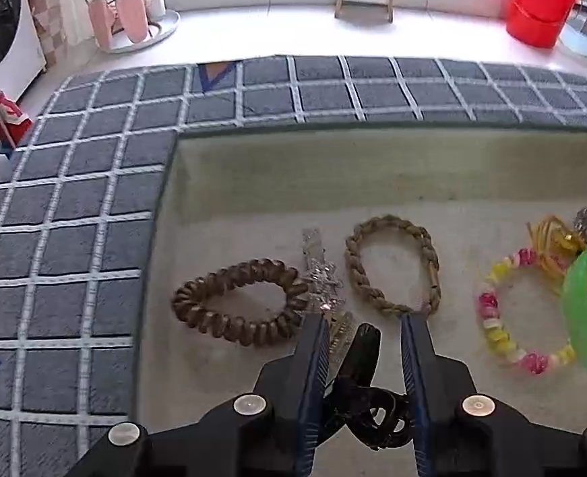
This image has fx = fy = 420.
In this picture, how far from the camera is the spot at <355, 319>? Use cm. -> Estimated at 18.7 cm.
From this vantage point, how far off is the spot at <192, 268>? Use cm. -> Close to 20.8 cm.
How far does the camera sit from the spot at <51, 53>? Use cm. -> I'd estimate 144.0 cm.
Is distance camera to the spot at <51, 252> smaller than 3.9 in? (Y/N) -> N
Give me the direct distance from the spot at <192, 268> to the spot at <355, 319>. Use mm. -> It comes to 85 mm.
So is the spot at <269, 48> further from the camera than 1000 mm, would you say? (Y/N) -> Y
